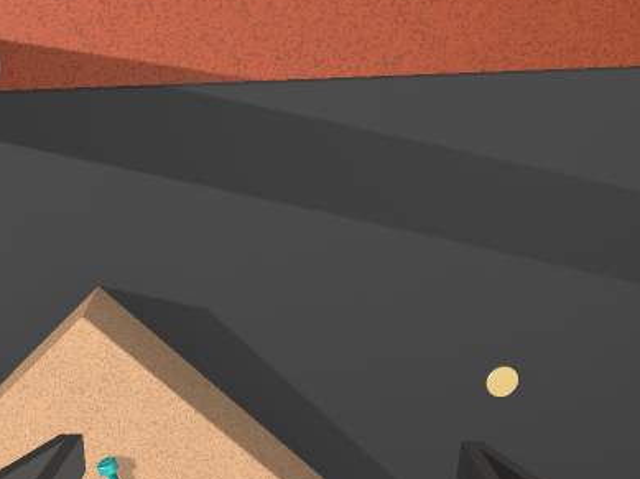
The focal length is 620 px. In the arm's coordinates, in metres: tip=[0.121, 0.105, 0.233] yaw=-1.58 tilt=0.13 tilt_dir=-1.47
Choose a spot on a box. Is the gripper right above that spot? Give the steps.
Box: at (171, 471)
Where the gripper would land: (219, 194)
Offset right in the picture ~ -0.032 m
Offset up in the picture ~ -0.161 m
Picture right, in the arm's axes = (cos(yaw), sin(yaw)) = (cos(-1.58), sin(-1.58)) = (-0.009, -1.000)
Picture up, in the arm's axes = (-sin(yaw), cos(yaw)) = (1.000, -0.009)
Move = offset right * picture right + offset up * picture up = -0.032 * (-0.009, -1.000) + (-0.161) * (1.000, -0.009) = (-0.161, 0.033) m
Goal = tip + move = (0.121, 0.105) + (-0.161, 0.033) = (-0.040, 0.138) m
Distance to move = sqrt((-0.161)**2 + 0.033**2) = 0.164 m
Lined up (within 0.02 m)? 0.164 >= 0.02, so no
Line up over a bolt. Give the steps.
Bolt: at (109, 471)
Where the gripper would land: (219, 194)
Offset right in the picture ~ -0.067 m
Offset up in the picture ~ -0.152 m
Picture right, in the arm's axes = (cos(yaw), sin(yaw)) = (cos(-1.58), sin(-1.58)) = (-0.009, -1.000)
Picture up, in the arm's axes = (-sin(yaw), cos(yaw)) = (1.000, -0.009)
Move = offset right * picture right + offset up * picture up = -0.067 * (-0.009, -1.000) + (-0.152) * (1.000, -0.009) = (-0.151, 0.068) m
Goal = tip + move = (0.121, 0.105) + (-0.151, 0.068) = (-0.030, 0.173) m
Distance to move = sqrt((-0.151)**2 + 0.068**2) = 0.166 m
Lined up already (within 0.02 m)? 0.166 >= 0.02, so no
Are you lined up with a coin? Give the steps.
Coin: at (502, 381)
Where the gripper would land: (219, 194)
Offset right in the picture ~ 0.207 m
Offset up in the picture ~ -0.136 m
Picture right, in the arm's axes = (cos(yaw), sin(yaw)) = (cos(-1.58), sin(-1.58)) = (-0.009, -1.000)
Picture up, in the arm's axes = (-sin(yaw), cos(yaw)) = (1.000, -0.009)
Move = offset right * picture right + offset up * picture up = 0.207 * (-0.009, -1.000) + (-0.136) * (1.000, -0.009) = (-0.138, -0.206) m
Goal = tip + move = (0.121, 0.105) + (-0.138, -0.206) = (-0.017, -0.101) m
Distance to move = sqrt((-0.138)**2 + (-0.206)**2) = 0.248 m
Lined up (within 0.02 m)? 0.248 >= 0.02, so no
